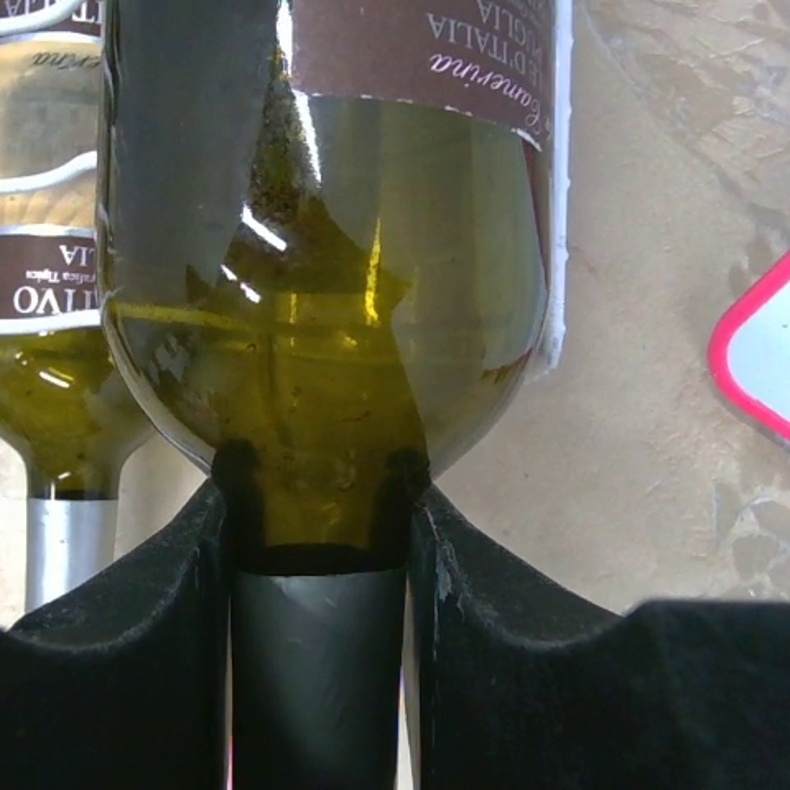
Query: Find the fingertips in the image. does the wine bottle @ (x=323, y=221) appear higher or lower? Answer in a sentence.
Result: The wine bottle @ (x=323, y=221) is higher in the image.
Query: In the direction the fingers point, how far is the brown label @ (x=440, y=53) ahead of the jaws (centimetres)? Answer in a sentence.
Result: That'd be 2.3 centimetres.
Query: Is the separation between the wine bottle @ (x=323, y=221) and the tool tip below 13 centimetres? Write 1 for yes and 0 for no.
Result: 1
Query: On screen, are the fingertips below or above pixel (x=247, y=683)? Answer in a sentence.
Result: In the frame, the fingertips are above pixel (x=247, y=683).
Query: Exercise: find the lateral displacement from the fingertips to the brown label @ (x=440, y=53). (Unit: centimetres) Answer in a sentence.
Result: It comes to 1.8 centimetres to the right.
